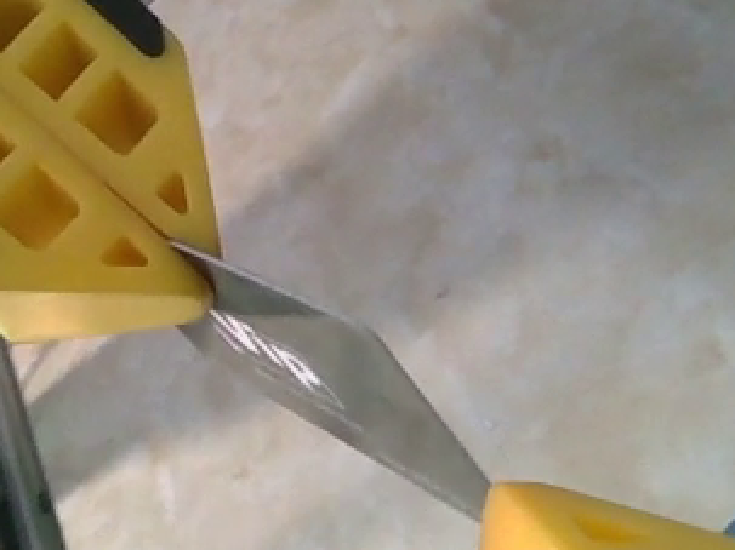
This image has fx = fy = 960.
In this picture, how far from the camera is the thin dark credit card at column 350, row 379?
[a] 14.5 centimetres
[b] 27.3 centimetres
a
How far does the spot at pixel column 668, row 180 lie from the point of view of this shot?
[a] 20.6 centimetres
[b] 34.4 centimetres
b
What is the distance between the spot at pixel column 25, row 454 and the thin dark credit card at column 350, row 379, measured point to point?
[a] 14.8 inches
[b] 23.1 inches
a
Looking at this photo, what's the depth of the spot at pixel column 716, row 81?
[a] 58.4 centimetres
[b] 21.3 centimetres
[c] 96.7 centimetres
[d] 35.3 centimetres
d
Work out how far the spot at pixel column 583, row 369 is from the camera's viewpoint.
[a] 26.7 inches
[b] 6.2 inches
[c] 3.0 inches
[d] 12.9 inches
d
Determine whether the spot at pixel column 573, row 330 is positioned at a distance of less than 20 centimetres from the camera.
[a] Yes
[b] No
b
